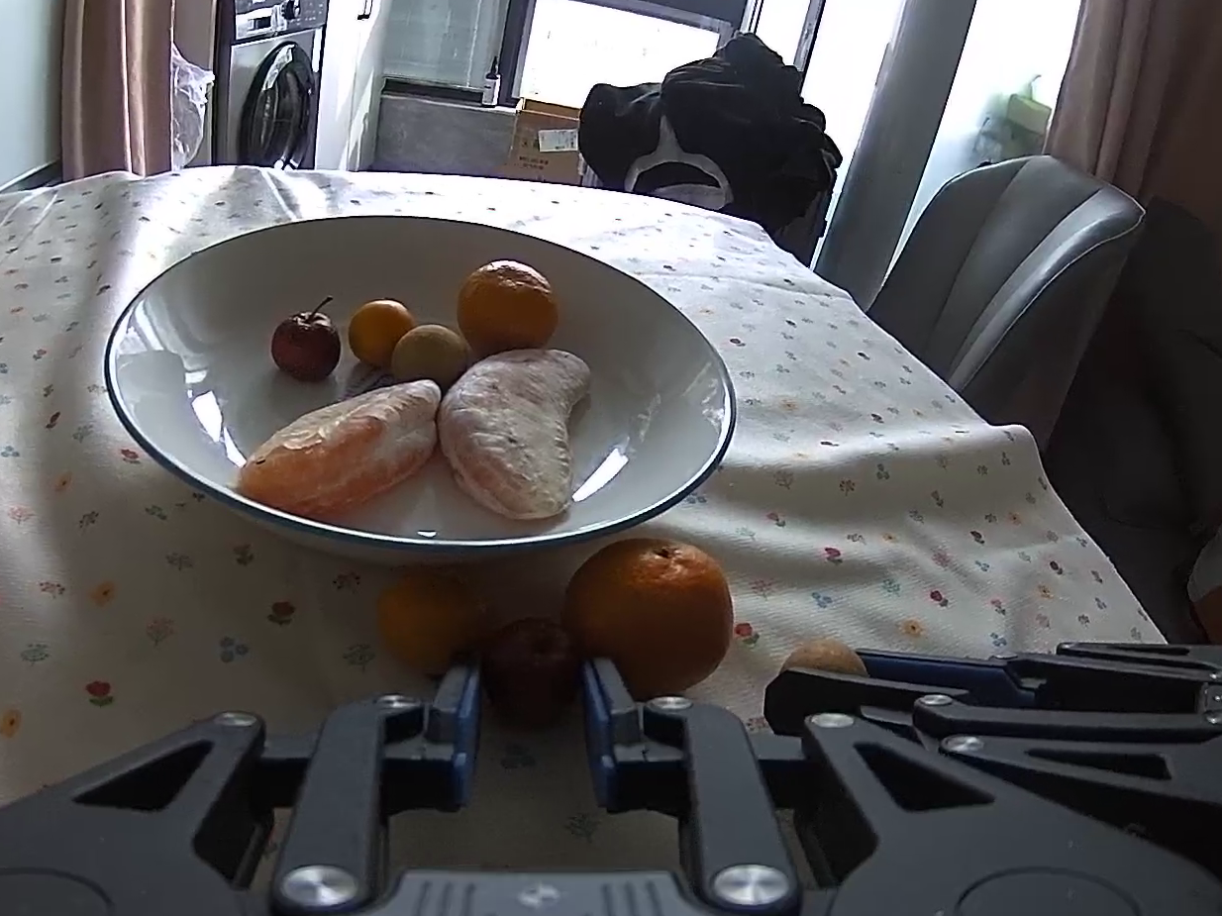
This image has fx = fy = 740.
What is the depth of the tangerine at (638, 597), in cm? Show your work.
Physical size: about 4.1 cm
Opposite edges: (591, 557), (718, 666)
Apparent size = sqrt((718 - 591)^2 + (666 - 557)^2) = 167 px
Depth = focal length * physical size / apparent size = 740 * 4.1 / 167 = 18.2 cm
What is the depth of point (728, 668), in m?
0.194
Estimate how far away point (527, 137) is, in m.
2.245
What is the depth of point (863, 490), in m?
0.268
